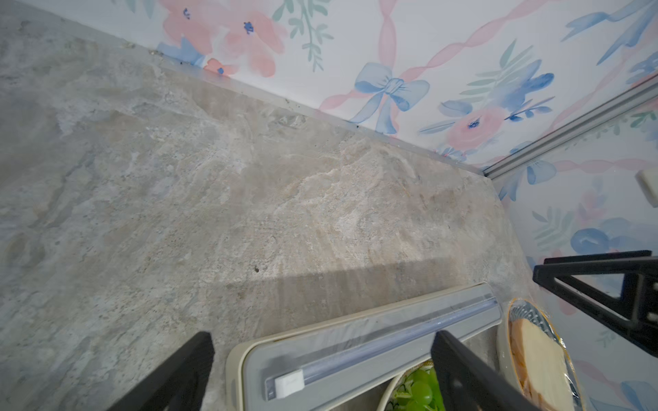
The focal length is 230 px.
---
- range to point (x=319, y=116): 38.3 cm.
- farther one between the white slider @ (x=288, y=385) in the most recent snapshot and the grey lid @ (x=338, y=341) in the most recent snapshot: The grey lid.
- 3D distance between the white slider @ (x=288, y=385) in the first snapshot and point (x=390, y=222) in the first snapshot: 26.5 cm.
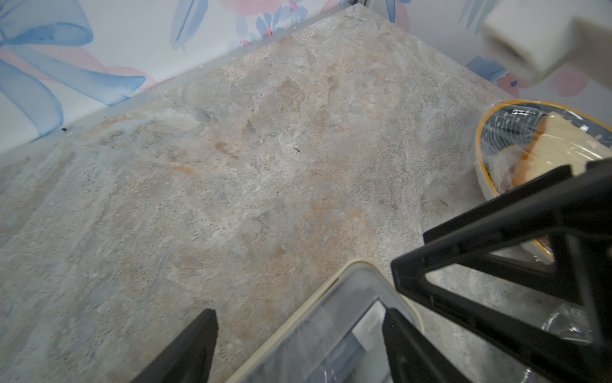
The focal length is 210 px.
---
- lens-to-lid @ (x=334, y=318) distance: 11.1 cm.
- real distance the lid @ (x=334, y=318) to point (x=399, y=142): 21.2 cm.
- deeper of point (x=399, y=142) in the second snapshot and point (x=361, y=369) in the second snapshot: Point (x=399, y=142) in the second snapshot.
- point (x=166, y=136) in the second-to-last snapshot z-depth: 23.8 cm.
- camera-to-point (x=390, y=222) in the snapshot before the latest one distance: 36.6 cm.
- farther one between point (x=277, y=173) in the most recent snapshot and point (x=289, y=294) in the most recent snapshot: Point (x=277, y=173) in the most recent snapshot.
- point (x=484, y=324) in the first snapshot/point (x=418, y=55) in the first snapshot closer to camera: Point (x=484, y=324) in the first snapshot.
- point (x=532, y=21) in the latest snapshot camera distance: 7.8 cm.
